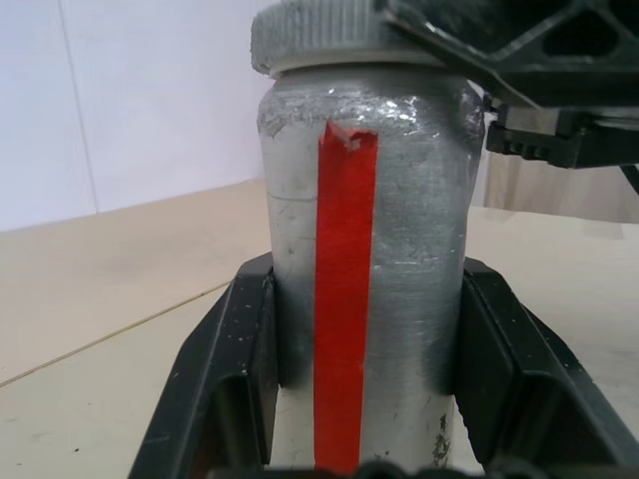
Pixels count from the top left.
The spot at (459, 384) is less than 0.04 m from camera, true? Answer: No.
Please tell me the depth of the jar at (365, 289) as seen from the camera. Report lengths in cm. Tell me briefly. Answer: The distance from the camera to the jar at (365, 289) is 6.6 cm.
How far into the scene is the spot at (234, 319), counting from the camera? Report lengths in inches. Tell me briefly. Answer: From the viewpoint of this photo, the spot at (234, 319) is 2.7 in away.
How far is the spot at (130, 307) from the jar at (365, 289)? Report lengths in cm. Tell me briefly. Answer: The Euclidean distance from the spot at (130, 307) to the jar at (365, 289) measures 31.1 cm.
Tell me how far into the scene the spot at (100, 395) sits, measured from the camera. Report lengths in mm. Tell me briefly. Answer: The spot at (100, 395) is at a depth of 227 mm.
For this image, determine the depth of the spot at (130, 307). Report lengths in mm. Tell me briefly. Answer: The depth of the spot at (130, 307) is 326 mm.
